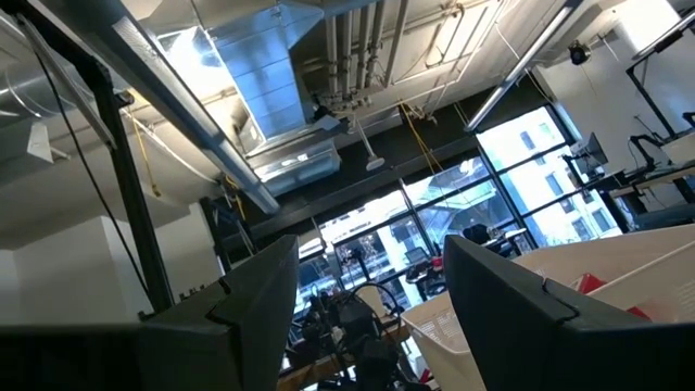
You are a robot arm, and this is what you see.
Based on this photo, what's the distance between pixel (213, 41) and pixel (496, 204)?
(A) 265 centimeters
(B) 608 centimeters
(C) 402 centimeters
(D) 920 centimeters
C
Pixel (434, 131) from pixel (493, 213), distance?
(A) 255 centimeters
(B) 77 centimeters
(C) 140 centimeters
C
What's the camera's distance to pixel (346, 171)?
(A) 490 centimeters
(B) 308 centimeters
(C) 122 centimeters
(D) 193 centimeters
A
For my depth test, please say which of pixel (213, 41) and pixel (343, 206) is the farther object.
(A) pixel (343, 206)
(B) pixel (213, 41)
A
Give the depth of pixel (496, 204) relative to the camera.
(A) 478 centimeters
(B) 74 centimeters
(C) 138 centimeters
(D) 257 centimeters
A
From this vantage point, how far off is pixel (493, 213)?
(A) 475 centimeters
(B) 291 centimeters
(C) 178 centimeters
A
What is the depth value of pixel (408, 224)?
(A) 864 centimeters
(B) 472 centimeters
B
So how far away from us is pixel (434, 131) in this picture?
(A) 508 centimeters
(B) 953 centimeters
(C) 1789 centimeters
A
